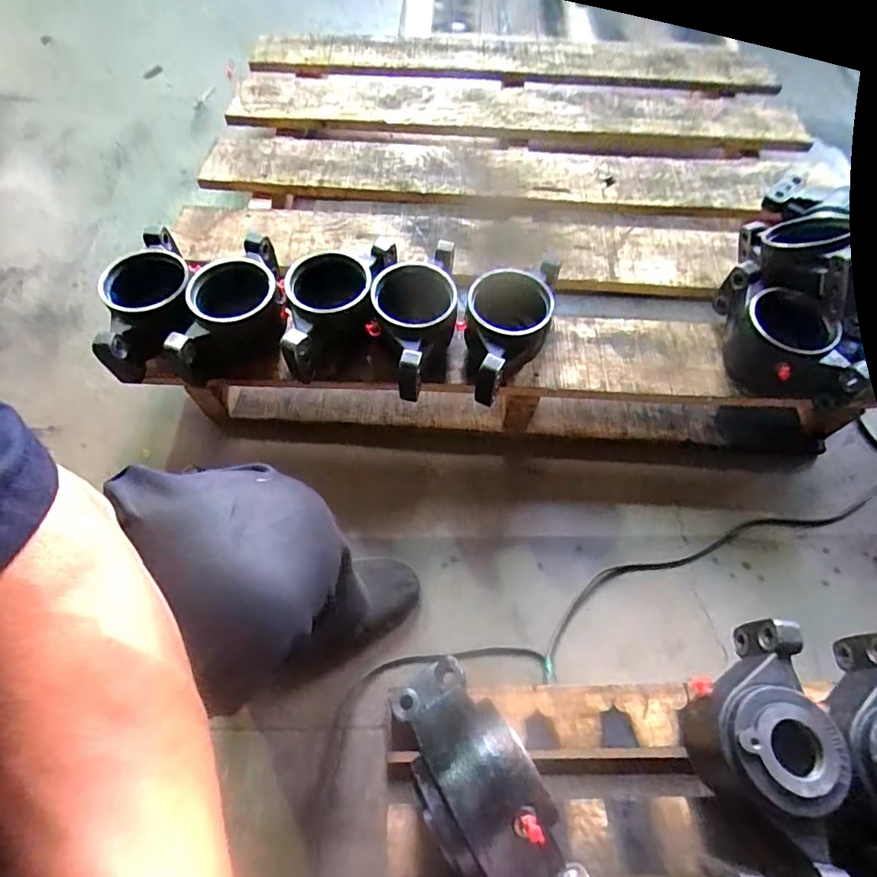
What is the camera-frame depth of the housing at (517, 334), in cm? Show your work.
Edges: (510, 268), (491, 406)
Actual span across the view ≈ 19.6 cm
Span in pixels = √((510 - 491)² + (406 - 268)²) = 139 px
Focal length ≈ 510 px
Depth = focal length · actual span / span in pixels = 510 · 19.6 / 139 = 71.9 cm
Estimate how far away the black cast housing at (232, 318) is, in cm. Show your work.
Edges: (164, 352), (279, 277)
Actual span across the view ≈ 19.5 cm
Span in pixels = √((279 - 164)² + (352 - 277)²) = 137 px
Depth = focal length · actual span / span in pixels = 510 · 19.5 / 137 = 72.6 cm
